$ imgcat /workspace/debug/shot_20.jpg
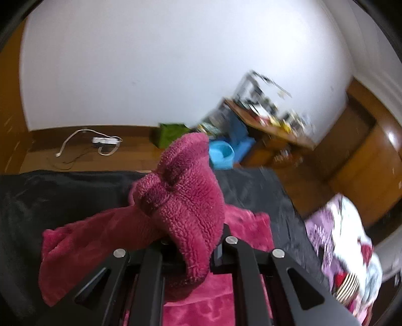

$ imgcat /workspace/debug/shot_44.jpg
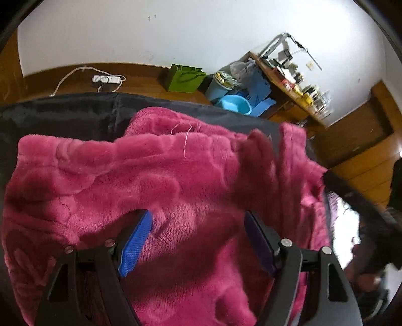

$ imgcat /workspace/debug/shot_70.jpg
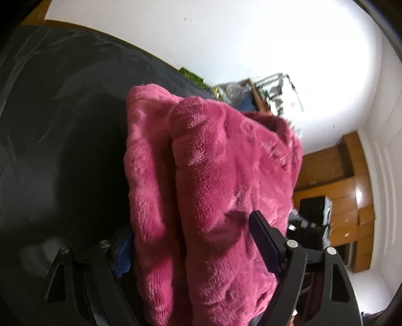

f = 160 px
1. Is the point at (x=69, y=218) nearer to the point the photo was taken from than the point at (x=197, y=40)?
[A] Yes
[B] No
A
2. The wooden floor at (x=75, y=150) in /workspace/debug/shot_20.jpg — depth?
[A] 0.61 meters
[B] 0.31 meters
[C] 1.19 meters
C
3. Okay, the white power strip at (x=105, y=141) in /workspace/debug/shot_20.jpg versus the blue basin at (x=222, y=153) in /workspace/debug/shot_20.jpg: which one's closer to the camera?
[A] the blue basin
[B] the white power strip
B
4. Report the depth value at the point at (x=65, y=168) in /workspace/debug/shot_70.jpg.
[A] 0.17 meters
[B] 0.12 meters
B
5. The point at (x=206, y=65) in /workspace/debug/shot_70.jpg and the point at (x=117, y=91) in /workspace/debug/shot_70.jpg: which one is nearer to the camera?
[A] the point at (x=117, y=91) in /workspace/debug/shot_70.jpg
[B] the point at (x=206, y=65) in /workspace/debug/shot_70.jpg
A
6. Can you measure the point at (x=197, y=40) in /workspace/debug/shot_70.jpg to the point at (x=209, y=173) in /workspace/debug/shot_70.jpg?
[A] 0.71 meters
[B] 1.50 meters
B
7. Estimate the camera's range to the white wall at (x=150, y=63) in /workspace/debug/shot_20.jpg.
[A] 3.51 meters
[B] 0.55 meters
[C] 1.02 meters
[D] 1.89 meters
C
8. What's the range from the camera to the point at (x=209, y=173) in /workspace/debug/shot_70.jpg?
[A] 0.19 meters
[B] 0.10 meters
B
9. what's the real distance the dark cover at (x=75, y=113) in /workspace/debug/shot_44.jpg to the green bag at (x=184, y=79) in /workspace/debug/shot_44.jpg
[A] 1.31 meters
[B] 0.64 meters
A
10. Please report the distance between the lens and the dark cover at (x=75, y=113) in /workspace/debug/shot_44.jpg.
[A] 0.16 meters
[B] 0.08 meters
A
